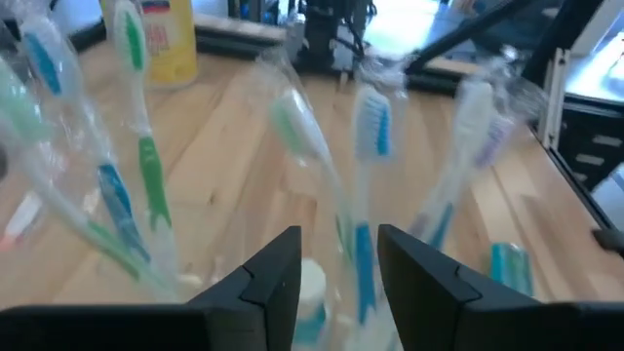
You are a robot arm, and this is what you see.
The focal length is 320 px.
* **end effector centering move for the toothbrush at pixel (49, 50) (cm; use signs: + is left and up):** 11.3, 6.1
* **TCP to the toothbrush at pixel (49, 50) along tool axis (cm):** 3.4
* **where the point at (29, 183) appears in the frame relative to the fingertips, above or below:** above
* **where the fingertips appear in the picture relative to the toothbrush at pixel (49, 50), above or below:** below
